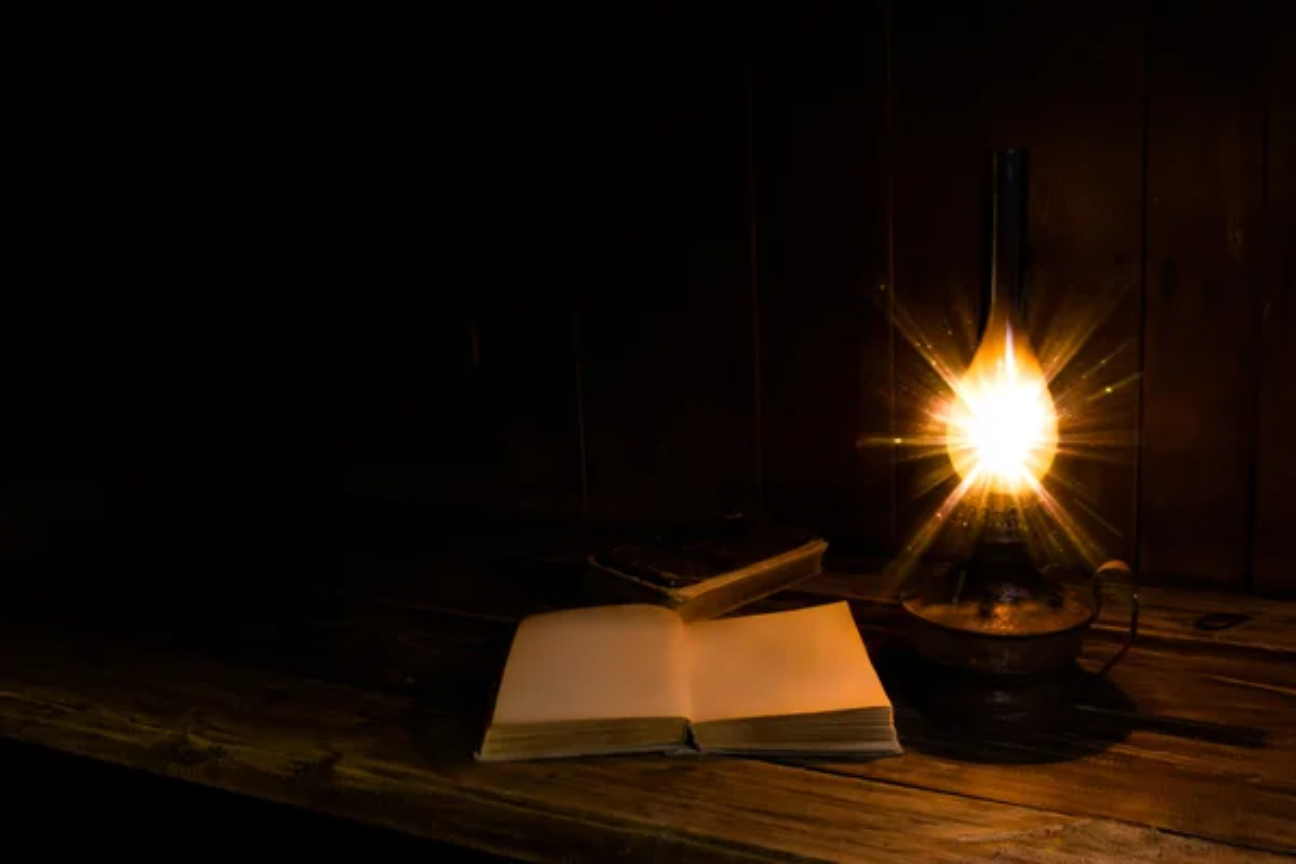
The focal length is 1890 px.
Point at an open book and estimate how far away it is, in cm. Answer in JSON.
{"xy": [690, 685], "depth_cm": 117.9}
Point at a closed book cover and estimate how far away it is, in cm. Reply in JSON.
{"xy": [707, 567], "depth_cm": 137.5}
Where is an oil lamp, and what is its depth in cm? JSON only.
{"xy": [1001, 521], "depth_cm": 121.0}
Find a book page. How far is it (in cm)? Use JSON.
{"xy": [780, 666], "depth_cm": 119.0}
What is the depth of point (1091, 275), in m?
1.394
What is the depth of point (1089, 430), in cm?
141.8
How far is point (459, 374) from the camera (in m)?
1.674
